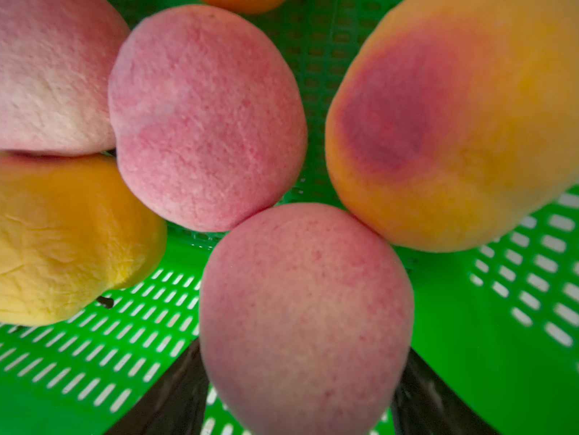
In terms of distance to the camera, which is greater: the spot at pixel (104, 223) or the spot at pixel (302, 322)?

The spot at pixel (104, 223)

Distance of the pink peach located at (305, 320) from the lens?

Approx. 6.9 centimetres

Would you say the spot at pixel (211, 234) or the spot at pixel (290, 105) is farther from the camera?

The spot at pixel (211, 234)

